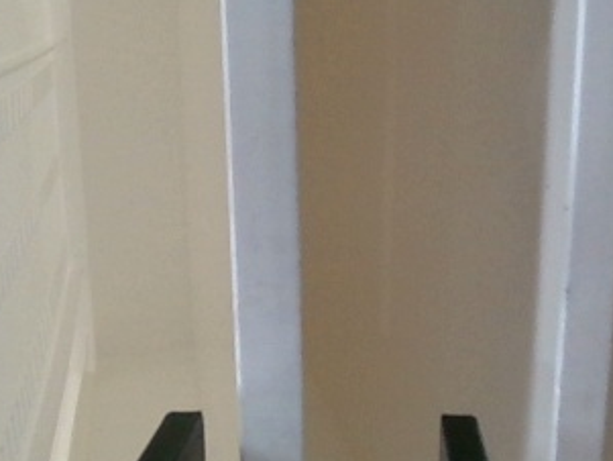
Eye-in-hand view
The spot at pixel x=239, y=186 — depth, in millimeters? 137 millimeters.
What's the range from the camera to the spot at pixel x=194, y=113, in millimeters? 482 millimeters.
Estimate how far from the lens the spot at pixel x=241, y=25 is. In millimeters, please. 129 millimeters.
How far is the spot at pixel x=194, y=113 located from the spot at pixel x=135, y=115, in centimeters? 3.6 centimeters.
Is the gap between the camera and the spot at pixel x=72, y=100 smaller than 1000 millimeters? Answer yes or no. Yes.
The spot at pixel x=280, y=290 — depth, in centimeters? 14.3 centimeters.
